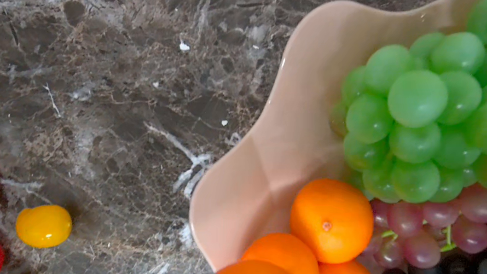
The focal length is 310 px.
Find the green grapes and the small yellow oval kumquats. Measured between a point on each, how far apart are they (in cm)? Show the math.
Green grapes: at (459, 104), depth ≈ 10.9 cm
Small yellow oval kumquats: at (42, 226), depth ≈ 20.6 cm
Offset in the image plane ≈ 22.2 cm
Depth offset = 20.6 - 10.9 = 9.7 cm
Total distance = √(offset in the image plane² + depth offset²) = √(22.2² + 9.7²) = 24.2 cm
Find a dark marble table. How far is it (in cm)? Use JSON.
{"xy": [100, 33], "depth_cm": 22.1}
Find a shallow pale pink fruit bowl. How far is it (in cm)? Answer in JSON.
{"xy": [268, 157], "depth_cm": 16.6}
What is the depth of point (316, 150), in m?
0.180
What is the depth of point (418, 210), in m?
0.166
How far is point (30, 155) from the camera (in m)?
0.228
